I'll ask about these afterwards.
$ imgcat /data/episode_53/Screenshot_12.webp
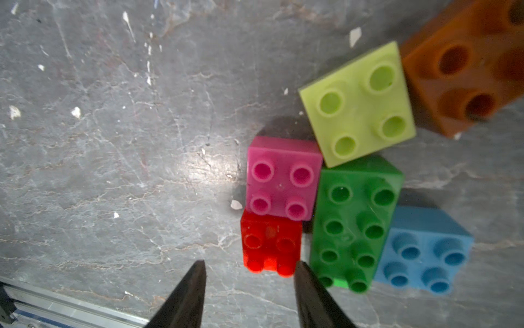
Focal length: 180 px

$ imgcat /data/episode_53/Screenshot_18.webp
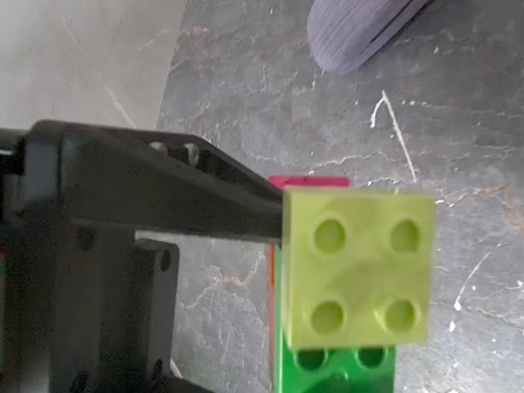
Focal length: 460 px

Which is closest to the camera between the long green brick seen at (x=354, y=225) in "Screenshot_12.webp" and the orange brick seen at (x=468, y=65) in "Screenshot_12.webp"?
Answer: the orange brick
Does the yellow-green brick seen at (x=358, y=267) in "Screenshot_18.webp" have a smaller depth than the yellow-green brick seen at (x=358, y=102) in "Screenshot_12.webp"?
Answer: no
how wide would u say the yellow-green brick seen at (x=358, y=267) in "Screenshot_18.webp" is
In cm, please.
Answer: approx. 3.1 cm
